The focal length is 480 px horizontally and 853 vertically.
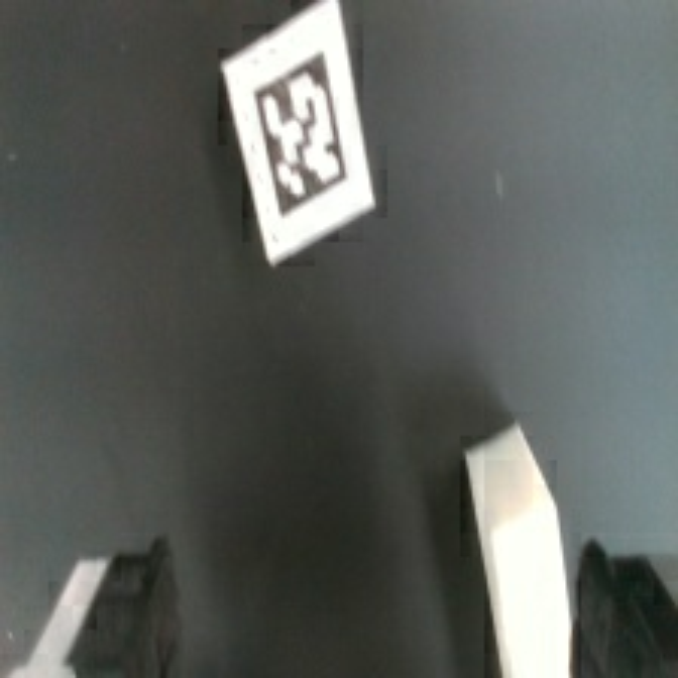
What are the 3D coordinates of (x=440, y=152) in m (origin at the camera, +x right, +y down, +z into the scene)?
(0.032, -0.034, 0.160)

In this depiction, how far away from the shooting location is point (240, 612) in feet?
0.636

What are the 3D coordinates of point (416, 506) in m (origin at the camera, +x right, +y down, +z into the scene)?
(0.028, 0.038, 0.187)

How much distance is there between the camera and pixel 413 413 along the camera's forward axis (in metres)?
0.179

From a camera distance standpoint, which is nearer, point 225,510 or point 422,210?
point 422,210

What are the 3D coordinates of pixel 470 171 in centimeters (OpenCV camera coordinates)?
(4.3, -3.1, 16.2)

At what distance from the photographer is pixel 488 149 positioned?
0.526 feet

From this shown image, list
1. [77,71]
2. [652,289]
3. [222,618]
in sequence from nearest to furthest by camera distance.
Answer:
[77,71], [652,289], [222,618]

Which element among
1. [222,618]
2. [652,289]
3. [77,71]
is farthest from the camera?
[222,618]

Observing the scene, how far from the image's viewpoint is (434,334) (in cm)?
17.3

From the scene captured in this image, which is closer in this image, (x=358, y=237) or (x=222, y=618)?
(x=358, y=237)

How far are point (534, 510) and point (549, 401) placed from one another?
0.034 m

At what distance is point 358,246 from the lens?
0.165m

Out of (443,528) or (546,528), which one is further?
(443,528)

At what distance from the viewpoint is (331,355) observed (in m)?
0.173

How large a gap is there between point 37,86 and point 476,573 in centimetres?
18.5

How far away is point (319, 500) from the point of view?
0.185 metres

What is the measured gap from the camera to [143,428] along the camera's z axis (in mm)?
176

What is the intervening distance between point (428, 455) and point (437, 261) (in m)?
0.043

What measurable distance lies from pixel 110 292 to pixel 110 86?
3.9 centimetres

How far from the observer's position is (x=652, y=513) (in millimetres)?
191

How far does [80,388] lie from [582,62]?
0.183 meters

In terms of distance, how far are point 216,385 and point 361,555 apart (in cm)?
6.8
